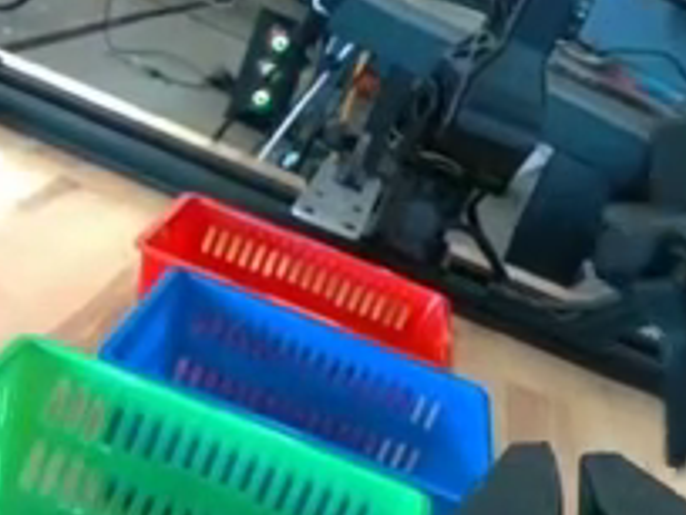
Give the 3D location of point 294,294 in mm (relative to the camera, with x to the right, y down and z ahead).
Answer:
(-25, 21, 607)

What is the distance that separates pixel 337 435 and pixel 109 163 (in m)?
0.36

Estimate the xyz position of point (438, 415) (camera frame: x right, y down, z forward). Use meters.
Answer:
(0.045, 0.073, 0.496)

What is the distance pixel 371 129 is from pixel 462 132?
7.5 centimetres

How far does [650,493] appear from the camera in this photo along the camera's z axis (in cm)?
9.0

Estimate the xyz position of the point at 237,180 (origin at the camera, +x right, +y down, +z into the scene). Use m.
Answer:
(-0.074, -0.056, 0.814)

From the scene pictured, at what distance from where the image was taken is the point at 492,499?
9.2 centimetres

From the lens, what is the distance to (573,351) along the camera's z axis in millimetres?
793

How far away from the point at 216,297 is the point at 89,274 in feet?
0.44

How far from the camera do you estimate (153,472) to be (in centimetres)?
40.7

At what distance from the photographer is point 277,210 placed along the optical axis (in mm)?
796

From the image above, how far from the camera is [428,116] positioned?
748mm

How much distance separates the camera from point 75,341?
53.9 centimetres

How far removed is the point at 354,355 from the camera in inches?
19.86

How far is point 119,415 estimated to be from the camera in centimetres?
40.4
